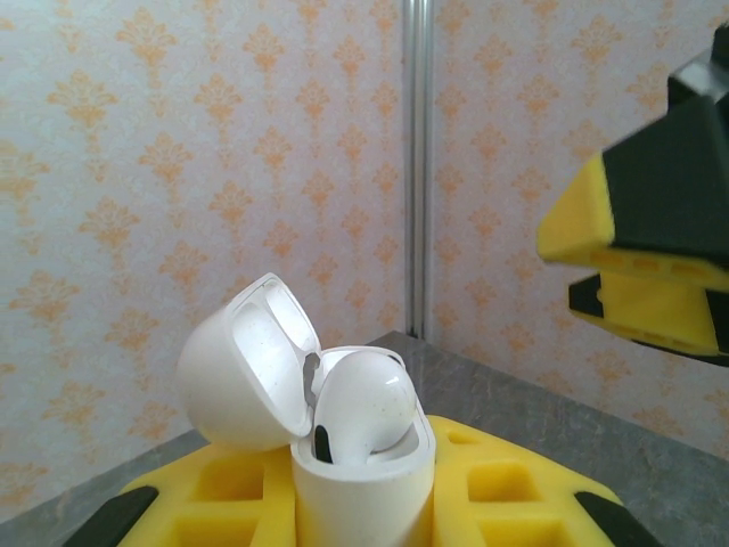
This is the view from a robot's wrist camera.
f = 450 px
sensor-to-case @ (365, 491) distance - 57 millimeters
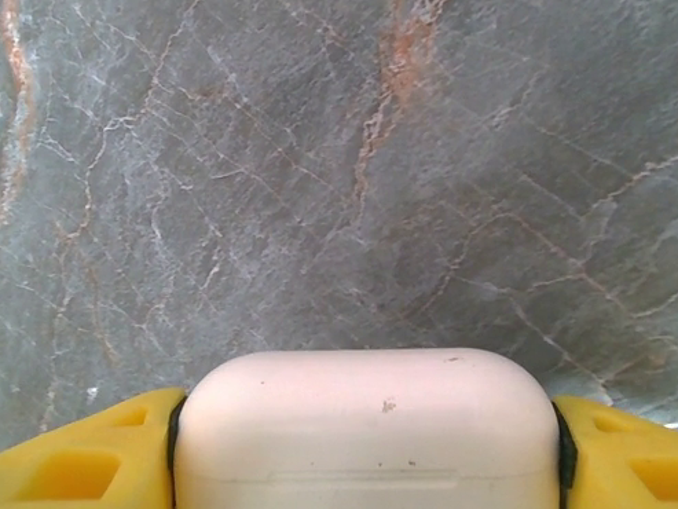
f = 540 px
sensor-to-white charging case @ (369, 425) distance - 76 millimeters
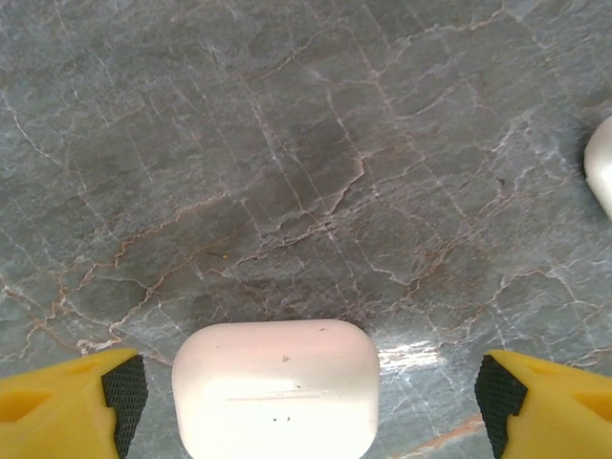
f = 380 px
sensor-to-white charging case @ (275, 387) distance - 100 millimeters
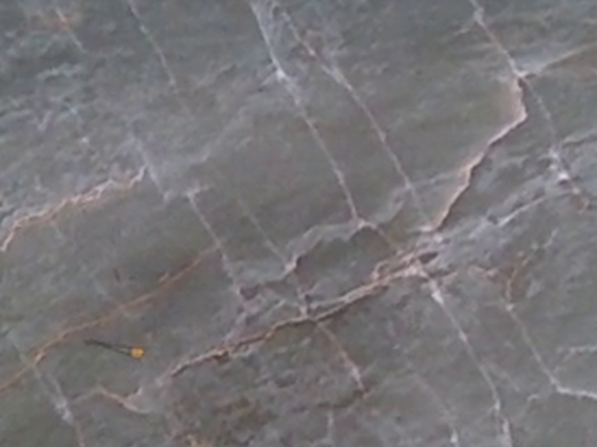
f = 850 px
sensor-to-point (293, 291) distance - 92 millimeters
